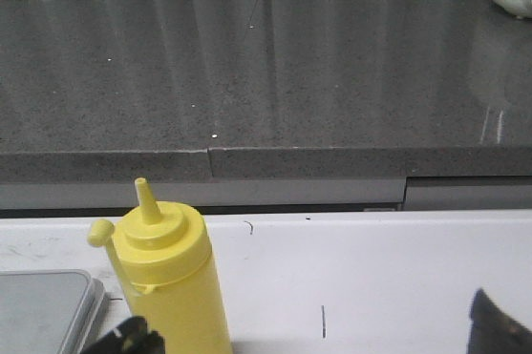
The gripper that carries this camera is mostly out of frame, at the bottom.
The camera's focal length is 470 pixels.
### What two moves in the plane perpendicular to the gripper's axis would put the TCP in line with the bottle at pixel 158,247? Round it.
9 centimetres to the left, 4 centimetres down.

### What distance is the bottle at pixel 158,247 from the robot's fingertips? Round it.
19 centimetres.

